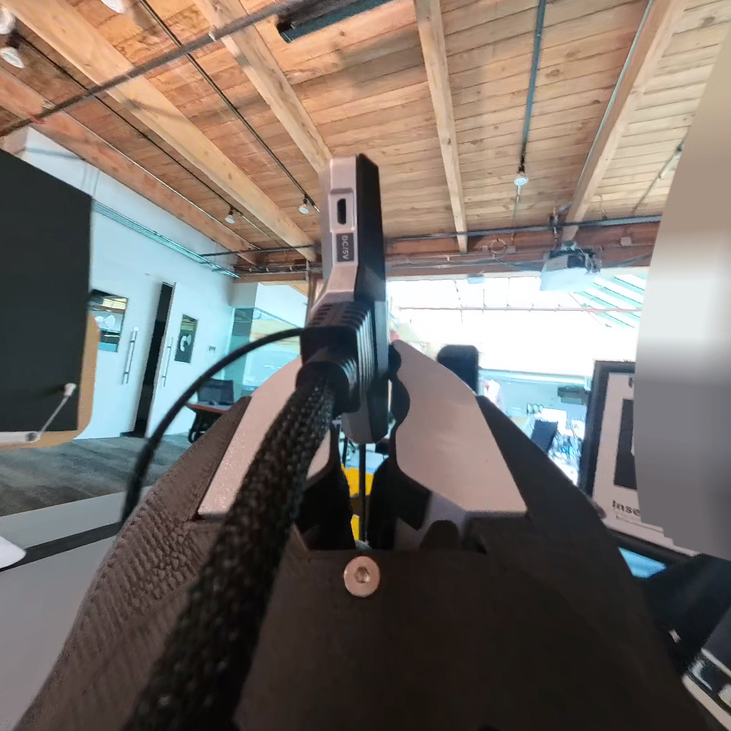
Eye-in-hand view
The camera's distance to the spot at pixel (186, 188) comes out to 4.13 m.
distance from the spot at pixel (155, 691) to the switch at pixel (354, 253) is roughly 0.10 m
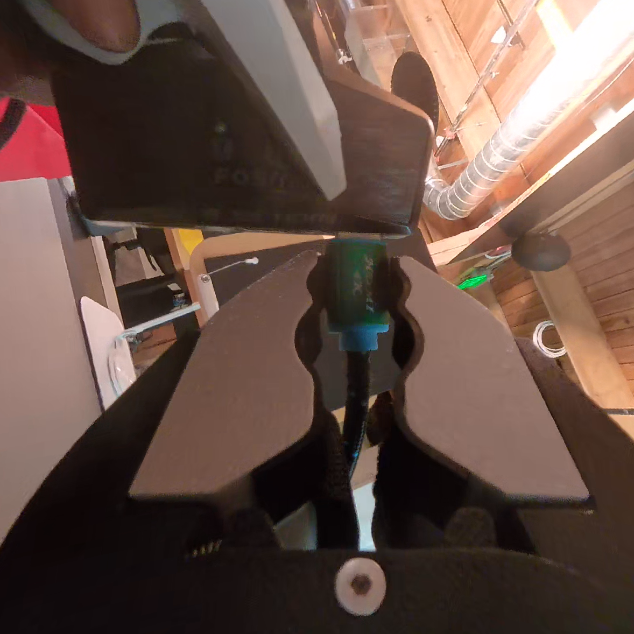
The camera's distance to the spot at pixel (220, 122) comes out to 0.11 m.
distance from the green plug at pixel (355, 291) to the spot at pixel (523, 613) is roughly 0.09 m
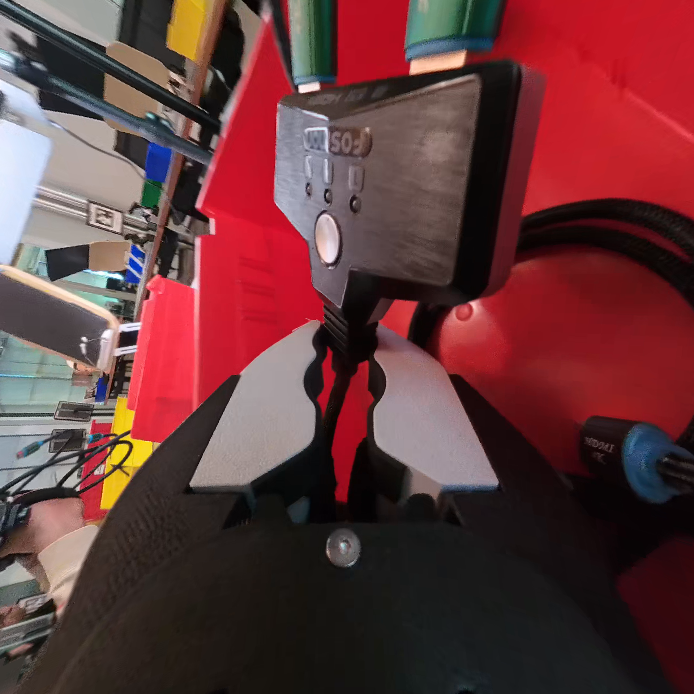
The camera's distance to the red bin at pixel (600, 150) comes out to 0.12 m.
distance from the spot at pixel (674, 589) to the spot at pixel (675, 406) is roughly 0.05 m
